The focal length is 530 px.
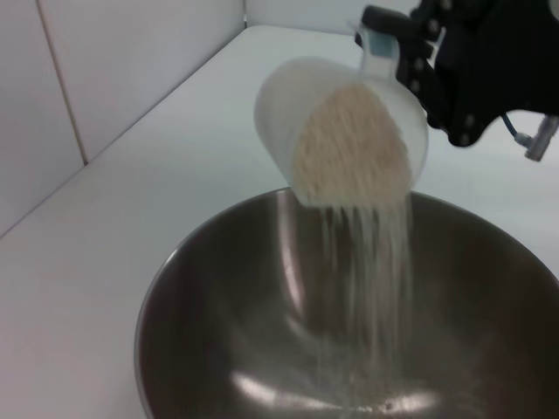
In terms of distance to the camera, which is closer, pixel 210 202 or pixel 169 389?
pixel 169 389

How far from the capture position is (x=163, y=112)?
0.598 metres

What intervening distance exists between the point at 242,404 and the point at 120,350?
0.095 m

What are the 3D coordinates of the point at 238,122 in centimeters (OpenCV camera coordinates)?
(-3.8, -9.7, 57.8)

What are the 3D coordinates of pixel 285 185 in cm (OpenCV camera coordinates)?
(1.1, -2.4, 49.2)

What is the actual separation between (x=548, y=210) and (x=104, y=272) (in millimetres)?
368

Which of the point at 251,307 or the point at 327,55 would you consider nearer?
the point at 251,307

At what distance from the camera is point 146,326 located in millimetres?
263

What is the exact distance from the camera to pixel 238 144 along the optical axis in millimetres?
547

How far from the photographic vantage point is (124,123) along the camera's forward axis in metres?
0.563

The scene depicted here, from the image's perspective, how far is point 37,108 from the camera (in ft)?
1.474

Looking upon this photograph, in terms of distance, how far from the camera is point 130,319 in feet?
1.242

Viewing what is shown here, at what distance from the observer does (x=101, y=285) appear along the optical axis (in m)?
0.403

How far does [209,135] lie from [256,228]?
0.245 meters

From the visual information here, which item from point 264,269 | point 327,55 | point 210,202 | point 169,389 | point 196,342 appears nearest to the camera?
point 169,389

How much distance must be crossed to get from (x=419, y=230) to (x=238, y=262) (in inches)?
4.68

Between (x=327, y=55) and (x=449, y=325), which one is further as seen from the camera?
(x=327, y=55)

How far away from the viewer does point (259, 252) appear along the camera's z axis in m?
0.344

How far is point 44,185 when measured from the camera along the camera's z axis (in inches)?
18.82

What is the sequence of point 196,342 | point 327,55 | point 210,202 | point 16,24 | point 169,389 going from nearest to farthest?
point 169,389 < point 196,342 < point 16,24 < point 210,202 < point 327,55

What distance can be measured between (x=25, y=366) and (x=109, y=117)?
10.70 inches

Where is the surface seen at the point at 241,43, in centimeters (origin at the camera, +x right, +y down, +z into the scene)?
(-4.4, -23.4, 73.9)

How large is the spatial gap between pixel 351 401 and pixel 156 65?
426 mm
